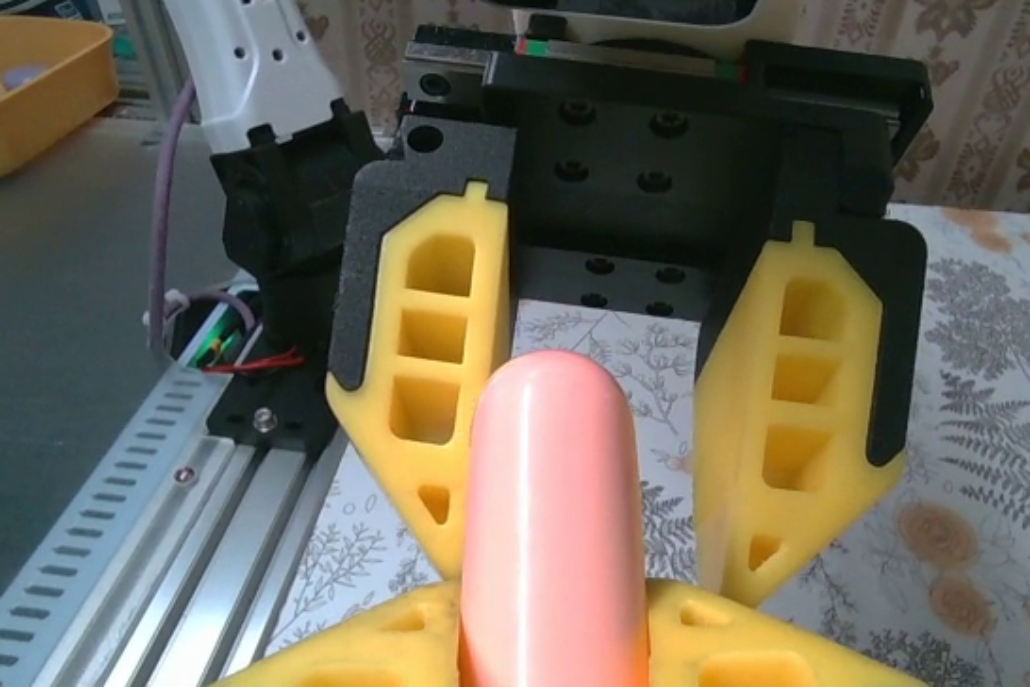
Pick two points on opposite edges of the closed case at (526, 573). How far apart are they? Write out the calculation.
Actual span ≈ 2.0 cm
Endpoints: (462, 575), (643, 570)
Span in pixels = sqrt((643 - 462)^2 + (575 - 570)^2) = 181 px
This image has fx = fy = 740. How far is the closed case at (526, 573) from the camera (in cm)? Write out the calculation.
Depth = focal length * actual span / span in pixels = 740 * 2.0 / 181 = 8.2 cm
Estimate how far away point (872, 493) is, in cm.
11.2
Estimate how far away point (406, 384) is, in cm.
11.6
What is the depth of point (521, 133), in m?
0.135
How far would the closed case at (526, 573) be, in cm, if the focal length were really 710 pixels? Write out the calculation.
Depth = focal length * actual span / span in pixels = 710 * 2.0 / 181 = 7.8 cm
